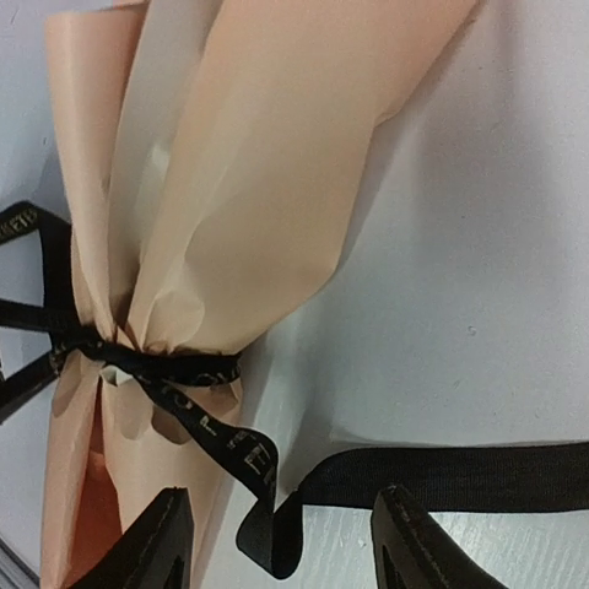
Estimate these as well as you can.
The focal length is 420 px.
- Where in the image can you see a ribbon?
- (204, 422)
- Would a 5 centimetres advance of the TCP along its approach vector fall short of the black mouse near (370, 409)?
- not in the image
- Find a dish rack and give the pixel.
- not in the image
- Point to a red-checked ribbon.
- red-checked ribbon not found
